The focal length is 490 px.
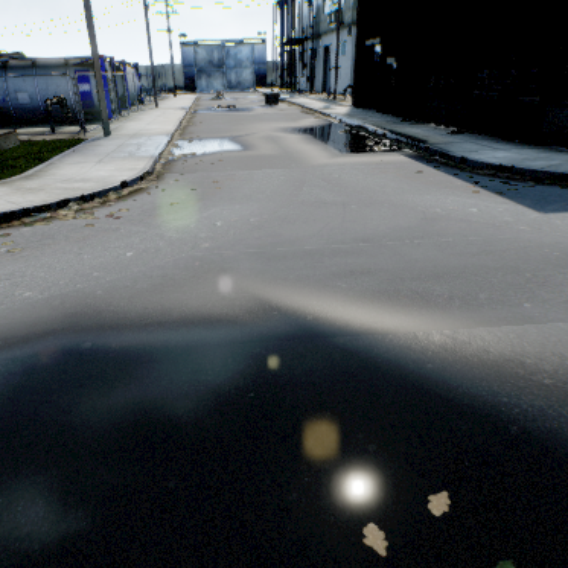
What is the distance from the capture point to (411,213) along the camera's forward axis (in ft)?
27.6

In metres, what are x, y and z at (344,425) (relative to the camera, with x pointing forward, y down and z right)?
(3.30, 0.98, 0.41)

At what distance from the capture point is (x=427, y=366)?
13.2 feet

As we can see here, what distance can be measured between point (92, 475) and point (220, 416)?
0.94 meters

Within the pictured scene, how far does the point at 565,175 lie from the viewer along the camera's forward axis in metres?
10.4

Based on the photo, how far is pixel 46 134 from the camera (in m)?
18.7

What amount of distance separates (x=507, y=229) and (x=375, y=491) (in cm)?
587

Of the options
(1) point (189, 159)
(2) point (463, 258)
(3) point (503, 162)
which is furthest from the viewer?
(1) point (189, 159)

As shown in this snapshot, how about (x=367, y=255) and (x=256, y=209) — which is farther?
(x=256, y=209)

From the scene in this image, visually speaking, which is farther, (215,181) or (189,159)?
(189,159)

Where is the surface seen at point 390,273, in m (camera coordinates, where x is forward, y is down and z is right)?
(5.94, -0.11, 1.25)

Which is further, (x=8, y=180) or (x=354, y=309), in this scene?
(x=8, y=180)

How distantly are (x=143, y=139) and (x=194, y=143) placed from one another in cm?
181

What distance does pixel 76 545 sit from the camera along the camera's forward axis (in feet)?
7.77

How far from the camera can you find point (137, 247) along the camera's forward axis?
274 inches

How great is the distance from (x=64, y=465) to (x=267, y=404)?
1.43m

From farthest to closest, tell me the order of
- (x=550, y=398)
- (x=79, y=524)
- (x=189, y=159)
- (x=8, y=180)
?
(x=189, y=159), (x=8, y=180), (x=550, y=398), (x=79, y=524)

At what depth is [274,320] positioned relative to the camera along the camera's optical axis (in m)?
4.79

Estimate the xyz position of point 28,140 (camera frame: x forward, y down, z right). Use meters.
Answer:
(18.35, -5.35, -9.67)

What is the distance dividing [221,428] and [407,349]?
1850 mm

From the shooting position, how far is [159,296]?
5356 mm

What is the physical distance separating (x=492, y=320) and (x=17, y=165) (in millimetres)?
12673

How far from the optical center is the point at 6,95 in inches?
978
